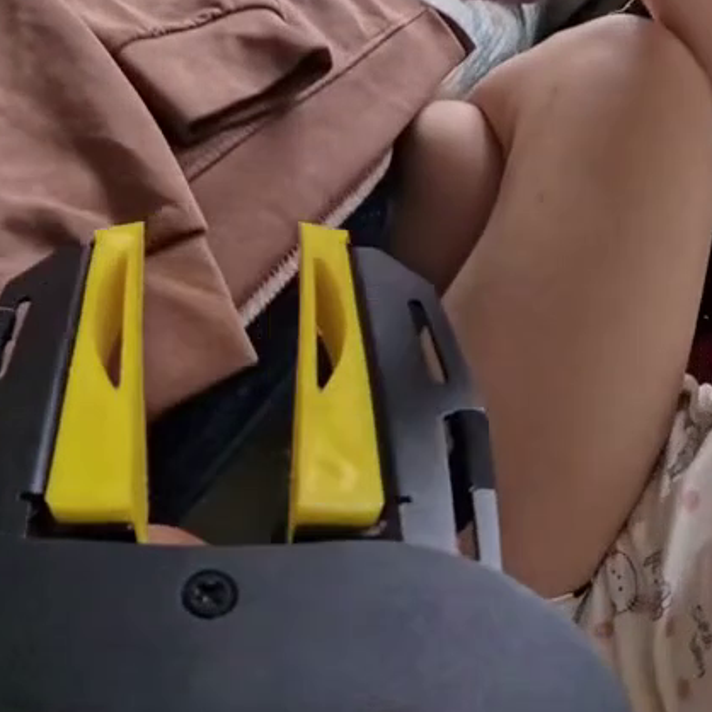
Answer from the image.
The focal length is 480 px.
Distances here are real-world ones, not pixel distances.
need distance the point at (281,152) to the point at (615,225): 7.9 inches.
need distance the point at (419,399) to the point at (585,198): 9.5 inches.
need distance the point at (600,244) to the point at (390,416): 9.0 inches.
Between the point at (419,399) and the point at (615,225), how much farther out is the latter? 6.4 inches.
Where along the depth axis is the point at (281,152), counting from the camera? 10.5 inches.
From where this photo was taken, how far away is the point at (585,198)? 10.5 inches.
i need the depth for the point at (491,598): 2.4 inches.
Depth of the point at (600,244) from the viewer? 10.1 inches.
